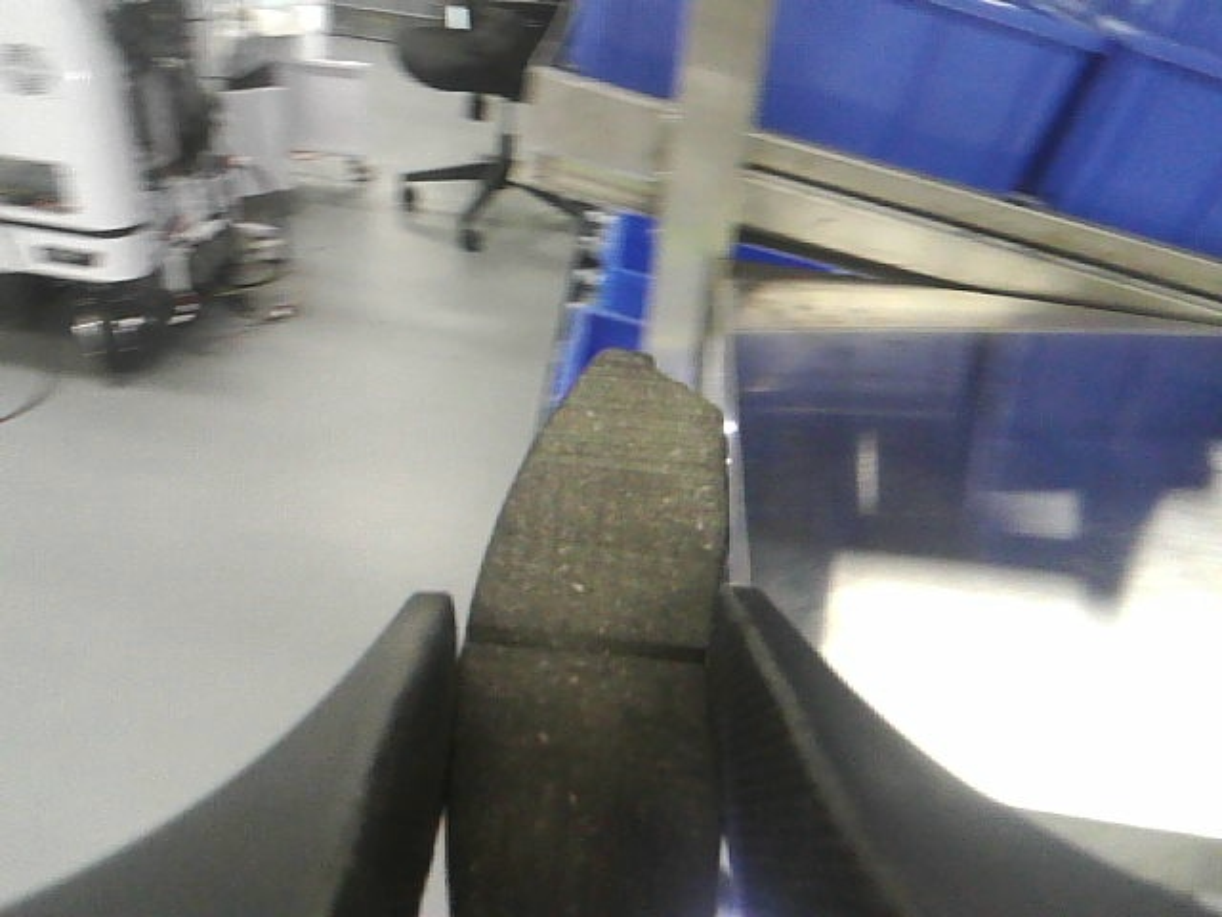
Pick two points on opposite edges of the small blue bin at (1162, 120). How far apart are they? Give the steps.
Real span: about 16.8 cm
Endpoints: (1126, 228), (1187, 47)
Apparent span = sqrt((1187 - 1126)^2 + (228 - 47)^2) = 191 px
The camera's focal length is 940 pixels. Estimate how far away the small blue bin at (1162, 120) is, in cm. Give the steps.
Distance from the camera = focal length * real span / apparent span = 940 * 16.8 / 191 = 82.7 cm
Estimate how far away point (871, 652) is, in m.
0.443
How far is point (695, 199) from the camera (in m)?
0.817
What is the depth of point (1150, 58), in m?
0.808
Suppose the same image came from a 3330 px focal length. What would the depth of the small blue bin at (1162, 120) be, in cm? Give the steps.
Distance from the camera = focal length * real span / apparent span = 3330 * 16.8 / 191 = 292.9 cm
